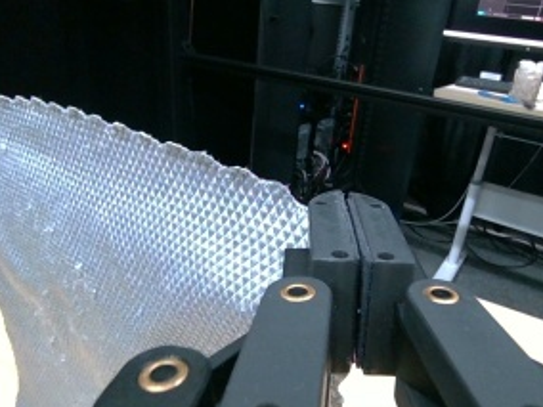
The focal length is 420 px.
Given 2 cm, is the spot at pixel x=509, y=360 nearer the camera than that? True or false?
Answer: False
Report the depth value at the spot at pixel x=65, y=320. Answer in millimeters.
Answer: 193 mm
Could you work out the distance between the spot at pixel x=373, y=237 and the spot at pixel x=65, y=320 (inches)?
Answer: 6 in
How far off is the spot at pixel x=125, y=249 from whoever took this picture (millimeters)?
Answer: 159 mm
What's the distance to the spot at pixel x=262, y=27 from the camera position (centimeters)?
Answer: 148 cm
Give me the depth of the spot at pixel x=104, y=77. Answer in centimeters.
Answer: 134 cm
